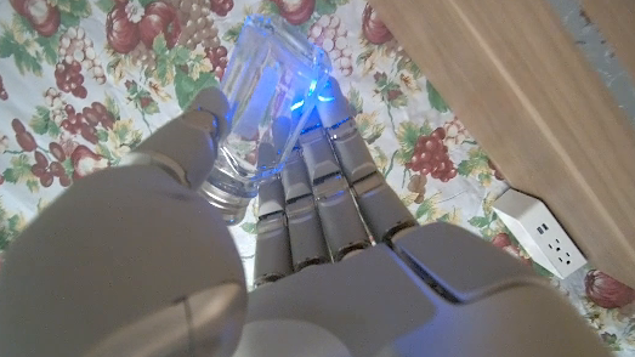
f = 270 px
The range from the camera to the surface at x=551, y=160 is 351 millimetres.
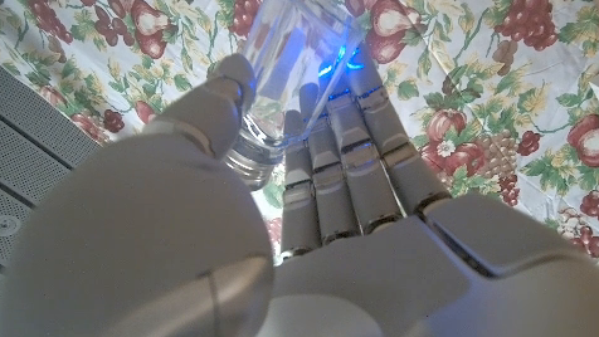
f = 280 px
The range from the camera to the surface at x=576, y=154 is 450 millimetres.
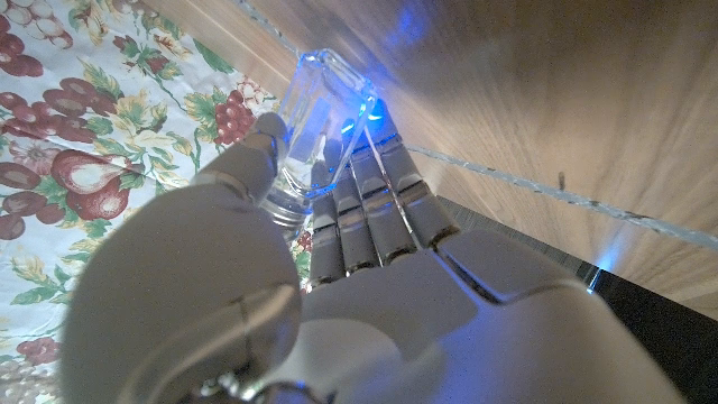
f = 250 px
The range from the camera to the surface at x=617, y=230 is 171 millimetres.
